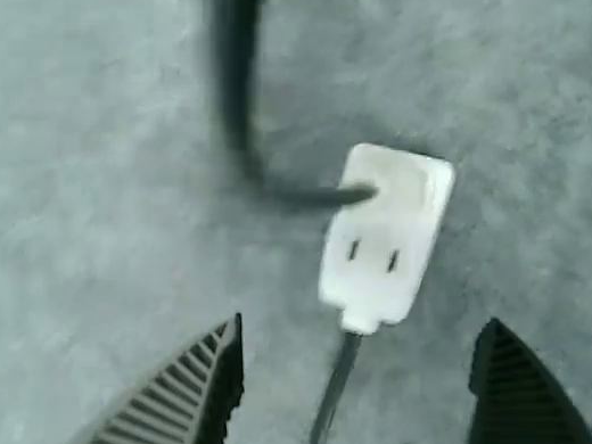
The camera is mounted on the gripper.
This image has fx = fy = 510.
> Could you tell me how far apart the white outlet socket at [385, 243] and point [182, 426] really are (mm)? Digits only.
82
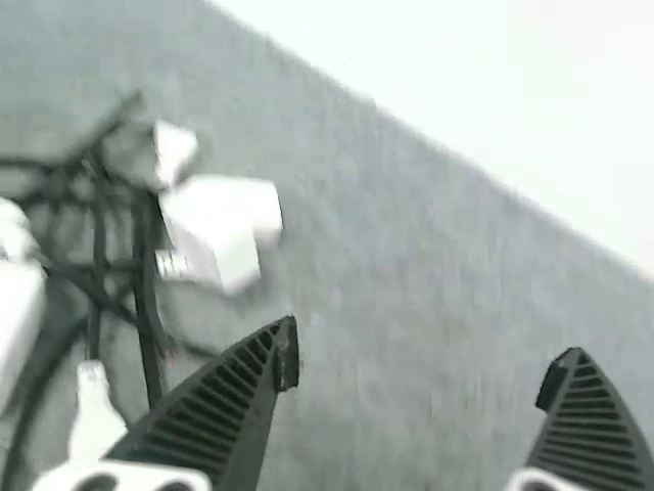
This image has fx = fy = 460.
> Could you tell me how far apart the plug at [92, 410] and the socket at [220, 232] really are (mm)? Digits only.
102
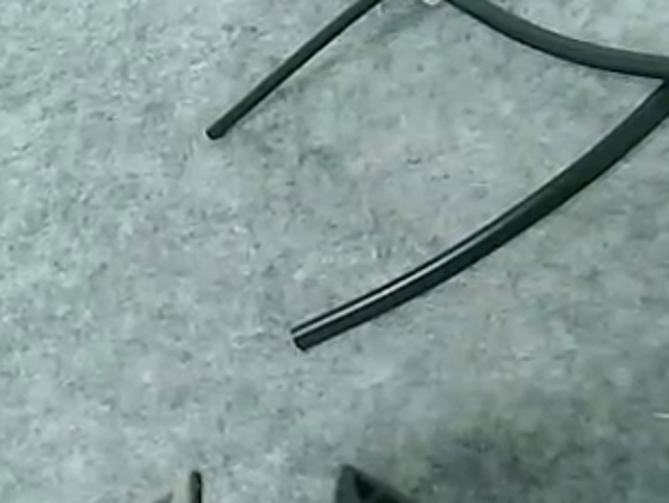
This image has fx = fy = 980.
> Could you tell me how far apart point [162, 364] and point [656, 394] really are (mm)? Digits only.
89
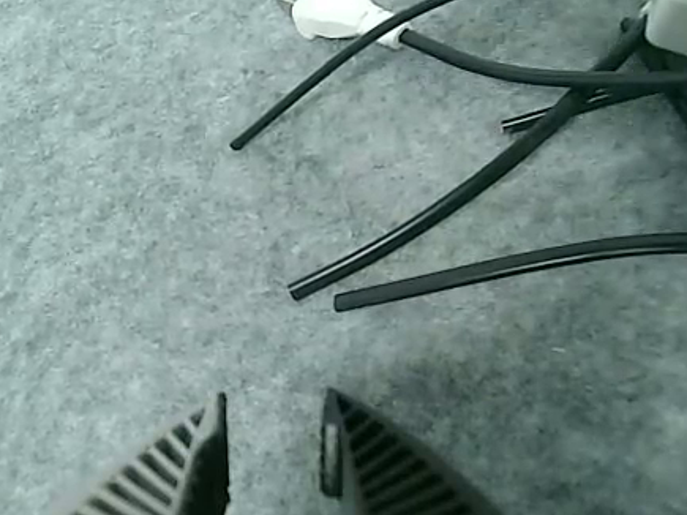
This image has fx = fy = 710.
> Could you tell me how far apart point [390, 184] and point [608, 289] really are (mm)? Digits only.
59
